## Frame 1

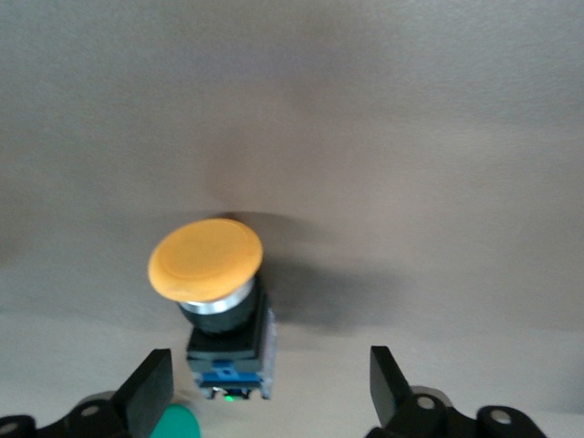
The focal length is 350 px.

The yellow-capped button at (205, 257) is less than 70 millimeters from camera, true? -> Nope
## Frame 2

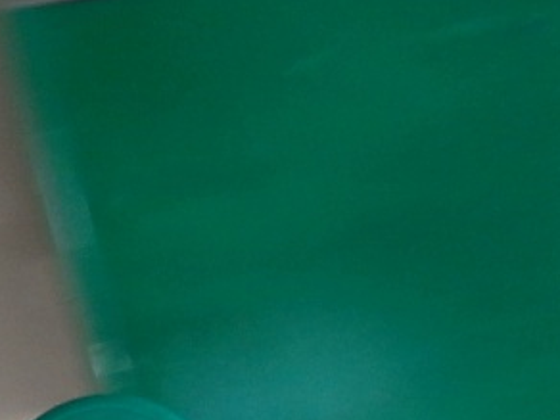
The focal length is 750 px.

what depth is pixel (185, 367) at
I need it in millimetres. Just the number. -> 195
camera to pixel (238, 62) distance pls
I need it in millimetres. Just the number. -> 158
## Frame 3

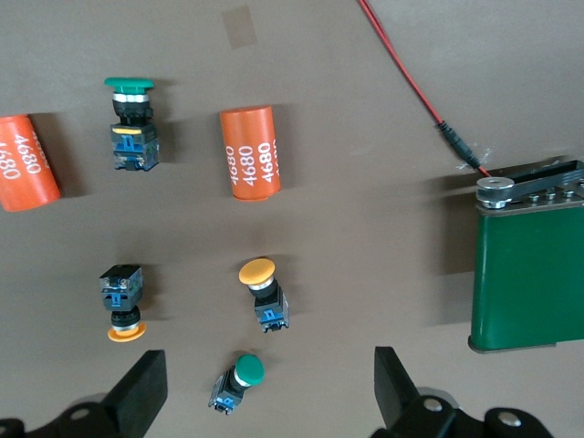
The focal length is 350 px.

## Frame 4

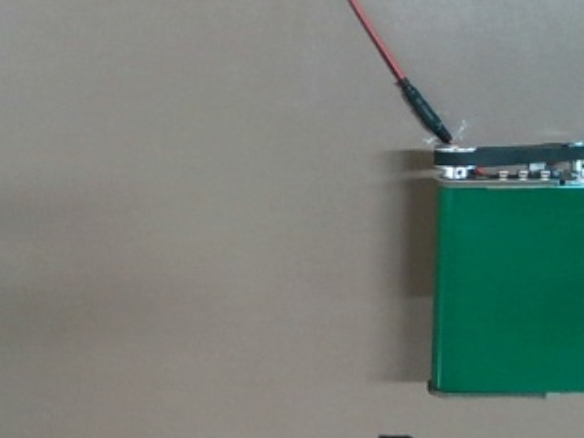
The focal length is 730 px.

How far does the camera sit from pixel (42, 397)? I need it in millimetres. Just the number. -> 597
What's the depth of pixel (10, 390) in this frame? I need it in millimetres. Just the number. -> 594
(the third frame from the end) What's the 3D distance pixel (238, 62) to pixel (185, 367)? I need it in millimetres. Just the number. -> 83
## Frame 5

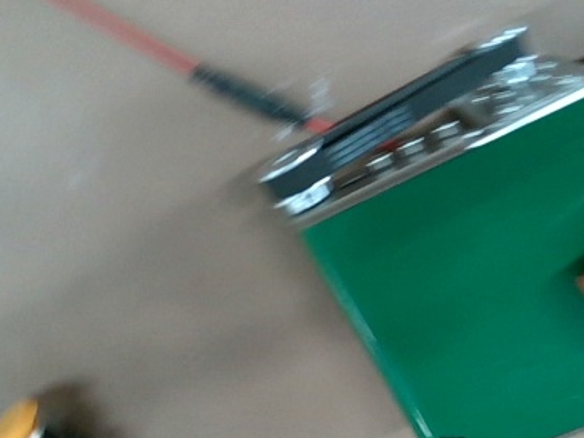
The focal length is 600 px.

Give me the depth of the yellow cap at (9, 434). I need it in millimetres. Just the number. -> 332
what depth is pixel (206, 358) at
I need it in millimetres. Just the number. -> 348
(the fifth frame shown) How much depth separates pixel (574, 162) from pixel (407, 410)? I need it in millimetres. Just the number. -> 50
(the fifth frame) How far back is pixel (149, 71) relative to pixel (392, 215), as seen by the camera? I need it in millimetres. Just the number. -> 49
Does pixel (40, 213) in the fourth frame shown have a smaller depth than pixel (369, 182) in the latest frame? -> Nope
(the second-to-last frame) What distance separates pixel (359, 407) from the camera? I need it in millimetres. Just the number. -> 615
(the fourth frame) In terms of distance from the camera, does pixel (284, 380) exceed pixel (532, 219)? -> Yep
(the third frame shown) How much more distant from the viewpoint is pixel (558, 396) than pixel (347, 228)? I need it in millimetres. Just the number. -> 100
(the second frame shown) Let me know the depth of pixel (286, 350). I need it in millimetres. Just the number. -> 200
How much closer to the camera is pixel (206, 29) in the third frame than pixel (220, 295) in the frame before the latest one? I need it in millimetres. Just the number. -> 287
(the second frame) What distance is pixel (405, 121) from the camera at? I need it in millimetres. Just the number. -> 175
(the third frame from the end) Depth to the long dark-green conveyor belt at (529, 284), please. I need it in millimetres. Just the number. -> 325
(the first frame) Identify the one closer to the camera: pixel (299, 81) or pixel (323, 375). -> pixel (299, 81)
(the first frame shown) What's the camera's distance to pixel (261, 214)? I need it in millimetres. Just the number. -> 140
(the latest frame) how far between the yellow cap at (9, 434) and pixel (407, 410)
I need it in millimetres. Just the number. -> 221
